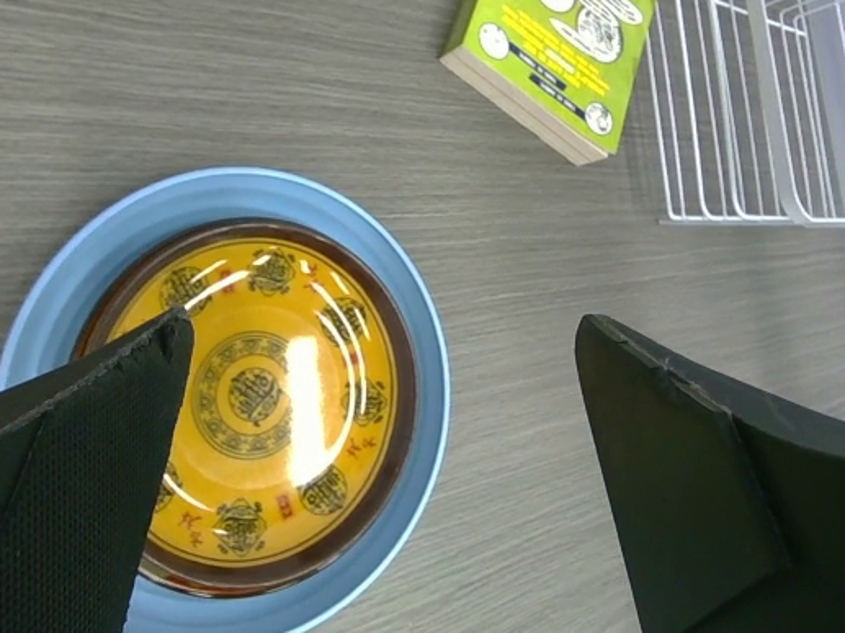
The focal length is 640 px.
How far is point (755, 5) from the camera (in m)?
0.406
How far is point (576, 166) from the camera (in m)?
0.447
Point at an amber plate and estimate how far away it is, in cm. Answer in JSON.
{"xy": [295, 427], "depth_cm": 28.8}
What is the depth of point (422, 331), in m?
0.324
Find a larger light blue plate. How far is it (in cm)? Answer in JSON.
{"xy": [196, 198], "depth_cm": 27.5}
